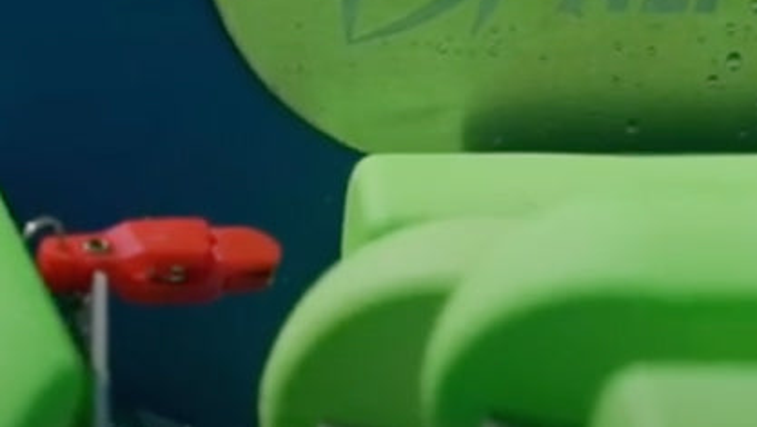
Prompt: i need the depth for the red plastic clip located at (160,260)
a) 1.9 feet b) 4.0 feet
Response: b) 4.0 feet

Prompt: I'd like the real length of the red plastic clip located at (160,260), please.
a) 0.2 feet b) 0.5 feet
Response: a) 0.2 feet

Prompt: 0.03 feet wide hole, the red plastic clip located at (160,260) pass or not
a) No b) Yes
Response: a) No

